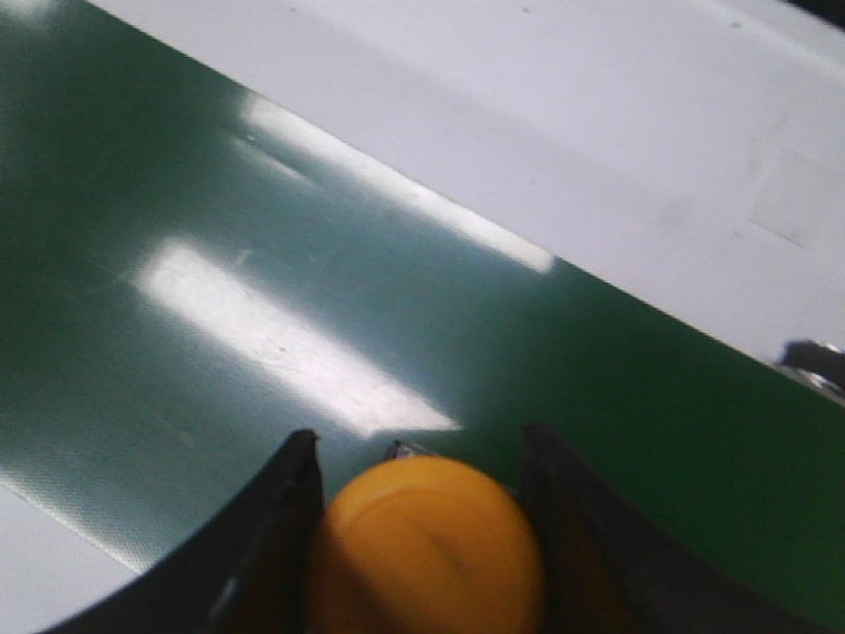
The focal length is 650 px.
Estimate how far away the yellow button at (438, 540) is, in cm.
9.7
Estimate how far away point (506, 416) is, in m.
0.200
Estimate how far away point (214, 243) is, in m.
0.216
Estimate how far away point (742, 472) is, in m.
0.195
